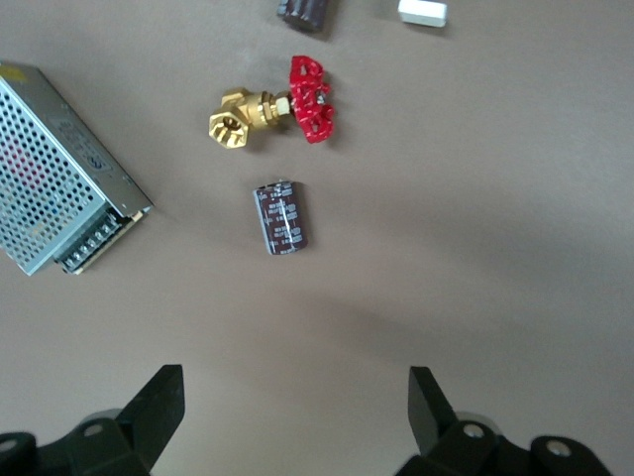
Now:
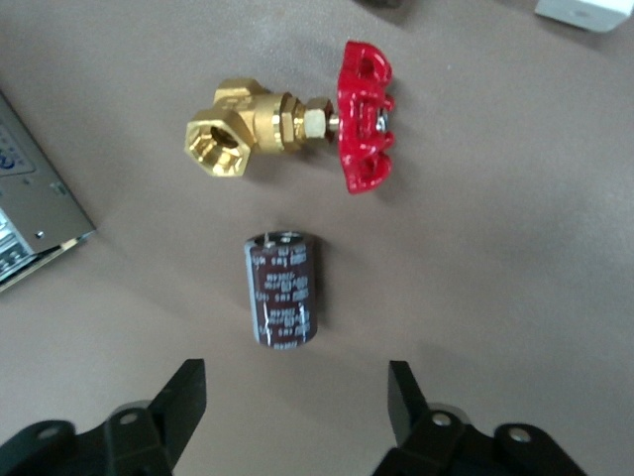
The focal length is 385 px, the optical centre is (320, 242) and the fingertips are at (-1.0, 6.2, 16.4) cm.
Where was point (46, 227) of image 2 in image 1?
[126, 202]
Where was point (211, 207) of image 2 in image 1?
[228, 175]
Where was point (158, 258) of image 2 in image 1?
[198, 217]
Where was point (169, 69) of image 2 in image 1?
[190, 91]
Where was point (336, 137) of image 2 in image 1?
[294, 111]
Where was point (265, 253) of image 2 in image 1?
[266, 191]
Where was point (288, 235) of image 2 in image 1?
[280, 182]
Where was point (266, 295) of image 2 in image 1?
[271, 218]
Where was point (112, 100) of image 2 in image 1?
[156, 116]
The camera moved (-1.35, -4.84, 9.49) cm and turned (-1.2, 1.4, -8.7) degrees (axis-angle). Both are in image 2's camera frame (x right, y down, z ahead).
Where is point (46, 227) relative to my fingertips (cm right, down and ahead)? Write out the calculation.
In image 1: (126, 202)
Lens distortion: small
Without the rotation = (126, 202) rotated by (1.2, -1.4, 8.7) degrees = (123, 163)
Shift in x = 123 - 46 = 77 px
Pixels from centre = 123 - 320 = -197 px
Depth = (focal length * move right - pixels from centre * move ahead) / shift = (385 * (-1.35) - (-197) * 9.49) / 77 = (-519.75 - (-1869.53)) / 77 = 1349.78 / 77 = 17.5 cm
Right of the camera = (x - centre x) * depth / focal length = (46 - 320) * 17.5 / 385 = -12.5 cm
Down from the camera = (y - centre y) * depth / focal length = (227 - 242) * 17.5 / 385 = -0.7 cm
From the fingertips = (right, down, depth) - fingertips = (-12.5, -0.7, 17.5) - (-1.0, 6.2, 16.4) = (-11.5, -6.9, 1.1) cm
Is that point where the fingertips would close? no
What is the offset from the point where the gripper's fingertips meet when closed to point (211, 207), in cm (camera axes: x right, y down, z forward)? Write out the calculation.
In image 1: (228, 175)
Lens distortion: small
Without the rotation = (228, 175) rotated by (1.2, -1.4, 8.7) degrees = (230, 152)
Shift in y = 152 - 207 = -55 px
Pixels from centre = 152 - 242 = -90 px
Depth = (focal length * move down - pixels from centre * move ahead) / shift = (385 * (-4.84) - (-90) * 9.49) / (-55) = (-1863.4 - (-854.1)) / (-55) = -1009.3 / (-55) = 18.4 cm
Right of the camera = (x - centre x) * depth / focal length = (211 - 320) * 18.4 / 385 = -5.2 cm
Down from the camera = (y - centre y) * depth / focal length = (207 - 242) * 18.4 / 385 = -1.7 cm
From the fingertips = (right, down, depth) - fingertips = (-5.2, -1.7, 18.4) - (-1.0, 6.2, 16.4) = (-4.2, -7.9, 2.0) cm
Is that point where the fingertips would close? no
